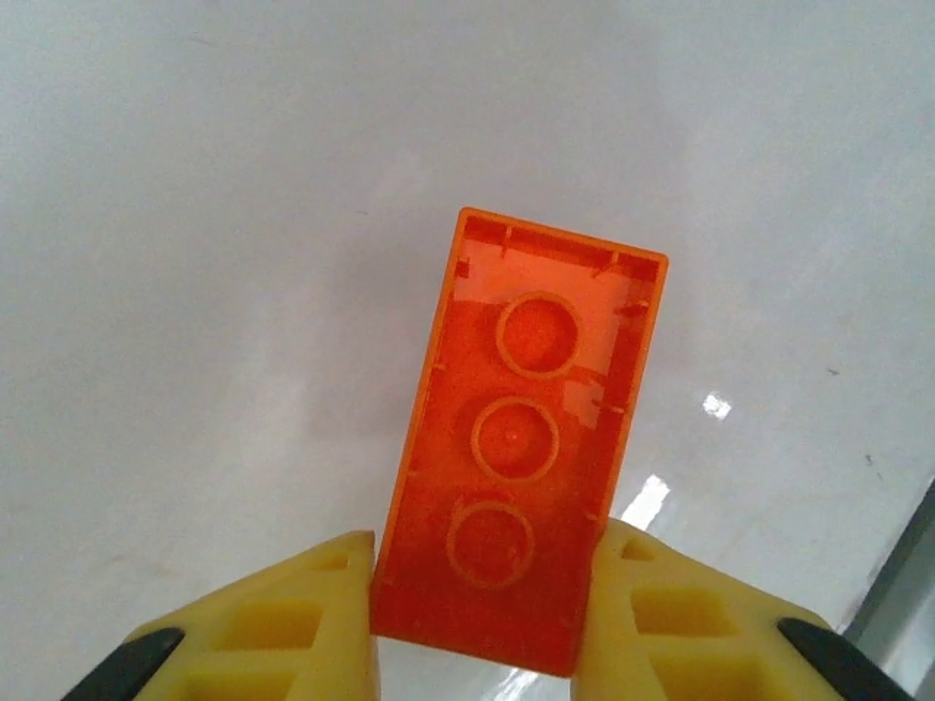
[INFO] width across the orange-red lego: 0.031 m.
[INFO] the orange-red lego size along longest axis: 0.062 m.
